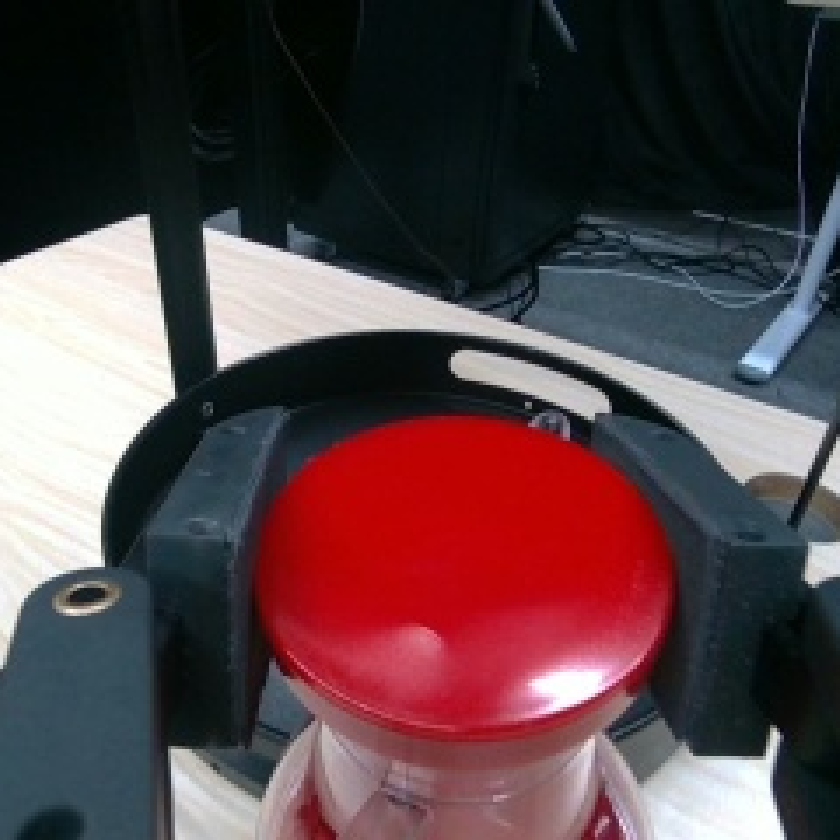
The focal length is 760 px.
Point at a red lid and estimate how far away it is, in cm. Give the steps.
Pixel: (467, 579)
Edges: (257, 579), (670, 579)
Size in pixels = 670 - 257 = 413 px
Physical size ≈ 4.0 cm
Distance from the camera = focal length * physical size / size in pixels = 760 * 4.0 / 413 = 7.4 cm
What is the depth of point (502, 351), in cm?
40.1
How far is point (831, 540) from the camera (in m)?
0.341
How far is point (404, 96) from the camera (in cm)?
166.6
